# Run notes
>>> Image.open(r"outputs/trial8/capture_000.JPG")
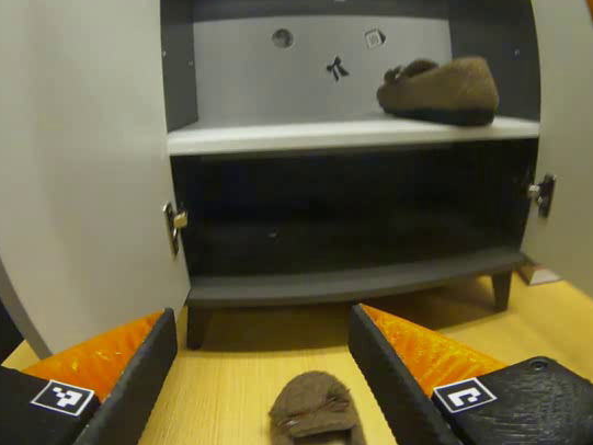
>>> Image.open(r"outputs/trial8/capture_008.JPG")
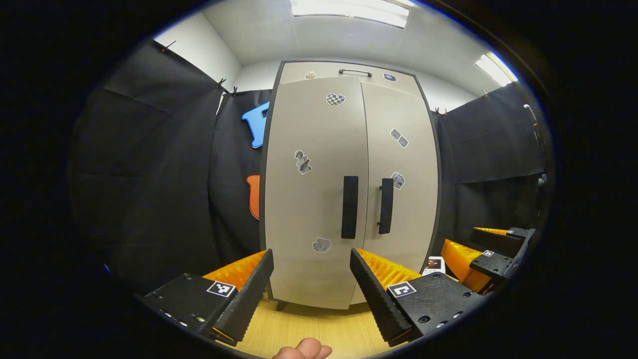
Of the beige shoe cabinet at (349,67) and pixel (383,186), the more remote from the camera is the beige shoe cabinet at (349,67).
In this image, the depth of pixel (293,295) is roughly 39 cm.
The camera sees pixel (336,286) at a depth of 38 cm.
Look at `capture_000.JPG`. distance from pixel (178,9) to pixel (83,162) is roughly 38 cm
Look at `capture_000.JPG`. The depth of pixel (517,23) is 35 cm.
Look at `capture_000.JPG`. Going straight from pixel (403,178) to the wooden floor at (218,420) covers 56 cm.
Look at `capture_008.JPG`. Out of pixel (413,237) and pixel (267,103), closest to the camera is pixel (413,237).
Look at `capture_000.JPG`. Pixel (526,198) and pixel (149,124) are 49 cm apart.
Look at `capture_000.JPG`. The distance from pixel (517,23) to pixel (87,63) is 53 cm.
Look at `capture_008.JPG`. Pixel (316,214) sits 39 cm from the camera.
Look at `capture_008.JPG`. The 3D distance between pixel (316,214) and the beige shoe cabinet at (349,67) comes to 60 cm.
